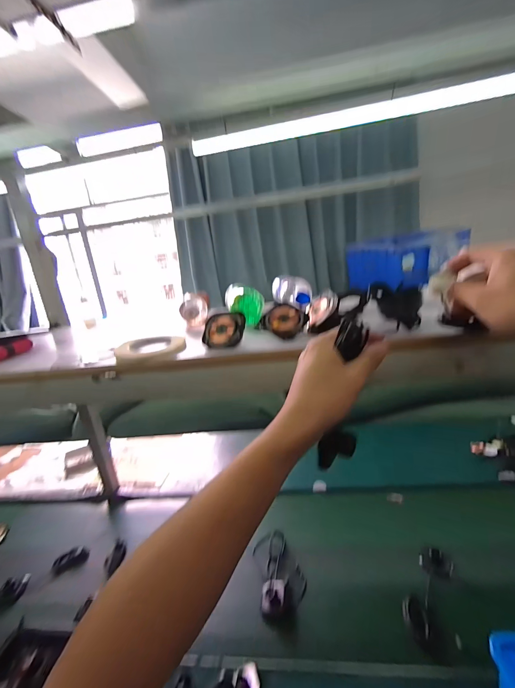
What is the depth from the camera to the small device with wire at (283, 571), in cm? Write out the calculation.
Opposite edges: (274, 529), (287, 620)
True size parallel to the image plane ≈ 20.8 cm
Size in the image = sqrt((287 - 274)^2 + (620 - 529)^2) = 92 px
Focal length ≈ 290 px
Depth = focal length * true size / size in the image = 290 * 20.8 / 92 = 65.6 cm
